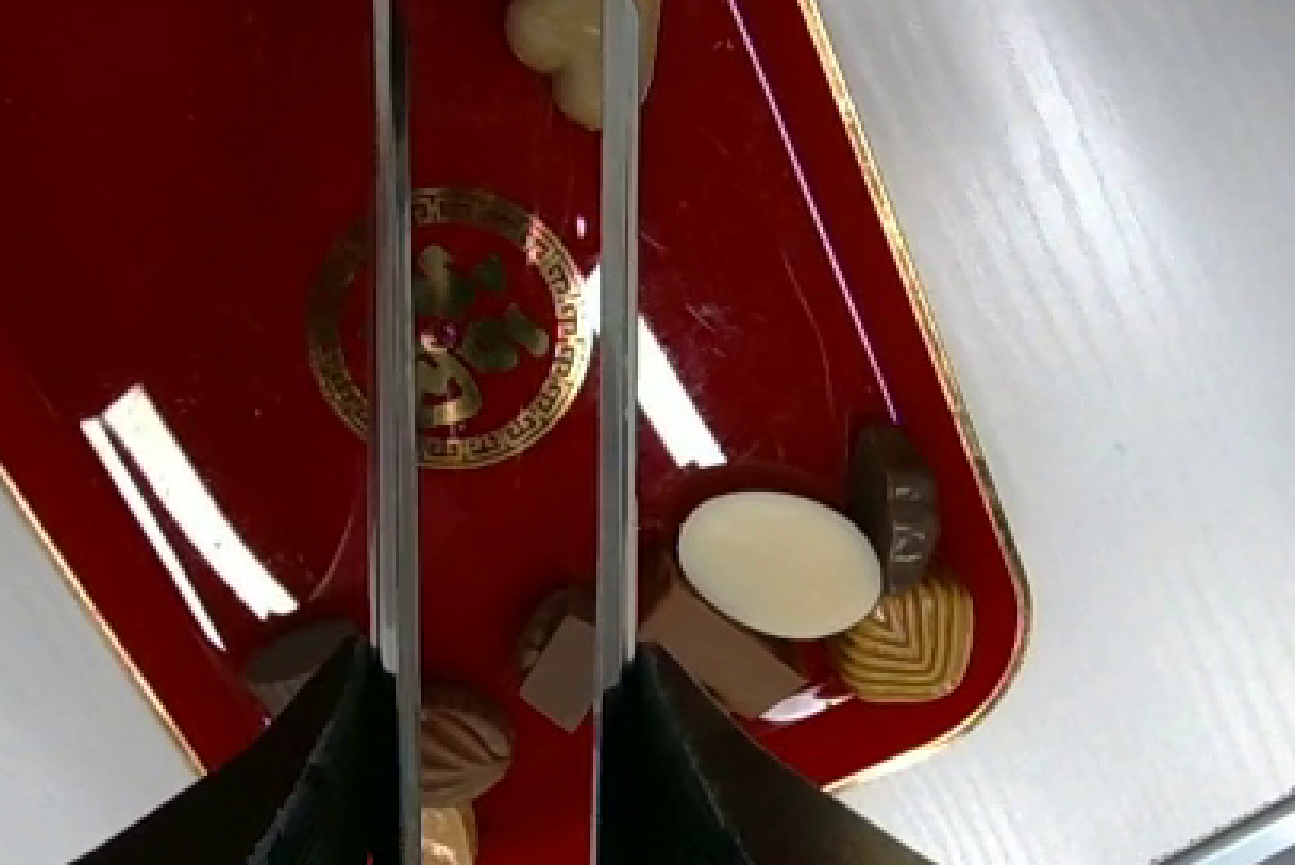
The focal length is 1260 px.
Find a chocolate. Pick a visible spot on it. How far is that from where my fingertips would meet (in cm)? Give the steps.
Where the fingertips would meet: at (501, 681), depth ≈ 14.9 cm
Chocolate: at (891, 489), depth ≈ 23.9 cm
Ahead = object depth - fingertip depth = 23.9 - 14.9 = 9.0 cm
Right of the fingertips ≈ 7.2 cm
Down from the fingertips ≈ -2.5 cm
Straight-line distance = √(ahead² + right² + down²) = √(9.0² + 7.2² + (-2.5)²) = 11.8 cm
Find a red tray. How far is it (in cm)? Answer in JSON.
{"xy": [39, 1], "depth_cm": 21.9}
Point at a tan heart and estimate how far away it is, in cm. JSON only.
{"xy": [559, 7], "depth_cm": 21.4}
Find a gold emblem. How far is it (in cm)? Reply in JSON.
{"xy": [502, 352], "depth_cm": 24.4}
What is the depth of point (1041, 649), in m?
0.275
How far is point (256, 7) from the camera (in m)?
0.221
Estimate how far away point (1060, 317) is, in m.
0.248
